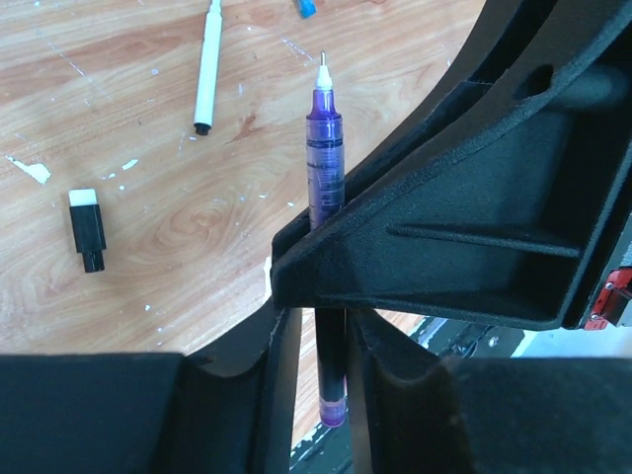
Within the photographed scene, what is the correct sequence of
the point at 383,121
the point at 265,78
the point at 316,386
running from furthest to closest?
the point at 383,121
the point at 316,386
the point at 265,78

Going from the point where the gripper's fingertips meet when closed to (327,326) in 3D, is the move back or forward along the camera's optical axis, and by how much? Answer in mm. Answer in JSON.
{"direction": "back", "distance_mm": 31}

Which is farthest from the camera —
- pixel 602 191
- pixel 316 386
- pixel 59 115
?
pixel 316 386

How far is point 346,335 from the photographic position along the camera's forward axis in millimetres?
121

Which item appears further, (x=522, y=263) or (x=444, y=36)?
(x=444, y=36)

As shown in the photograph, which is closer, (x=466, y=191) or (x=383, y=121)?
(x=466, y=191)

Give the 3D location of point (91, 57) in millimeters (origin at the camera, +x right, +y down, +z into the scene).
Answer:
(-119, -94, 196)

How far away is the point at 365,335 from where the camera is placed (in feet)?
0.297

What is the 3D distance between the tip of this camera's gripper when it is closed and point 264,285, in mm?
108

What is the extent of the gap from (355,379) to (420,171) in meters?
0.051

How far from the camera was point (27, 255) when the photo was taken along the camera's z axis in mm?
182

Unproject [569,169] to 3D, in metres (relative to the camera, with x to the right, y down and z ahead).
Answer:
(0.063, -0.018, 0.097)

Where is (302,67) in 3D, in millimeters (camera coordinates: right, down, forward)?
(-13, -120, 266)

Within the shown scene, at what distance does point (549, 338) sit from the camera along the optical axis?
456 mm

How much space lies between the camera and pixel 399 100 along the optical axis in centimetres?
31.7

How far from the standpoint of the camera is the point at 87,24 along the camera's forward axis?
7.66 inches

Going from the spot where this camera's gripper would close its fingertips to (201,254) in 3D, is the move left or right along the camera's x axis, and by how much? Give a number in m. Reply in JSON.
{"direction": "left", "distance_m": 0.070}

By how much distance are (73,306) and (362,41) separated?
0.264 metres

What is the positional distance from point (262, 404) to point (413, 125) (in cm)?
8.2

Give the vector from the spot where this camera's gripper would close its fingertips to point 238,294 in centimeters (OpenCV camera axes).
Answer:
(-5.2, 1.5, 9.2)

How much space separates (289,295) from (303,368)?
0.179 metres

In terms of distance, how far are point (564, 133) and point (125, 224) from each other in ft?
0.656

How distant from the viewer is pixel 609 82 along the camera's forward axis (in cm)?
8.3

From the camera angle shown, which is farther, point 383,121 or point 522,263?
point 383,121

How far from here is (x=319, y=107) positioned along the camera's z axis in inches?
3.63

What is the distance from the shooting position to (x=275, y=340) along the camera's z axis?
8.9 centimetres

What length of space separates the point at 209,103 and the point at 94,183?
0.252ft
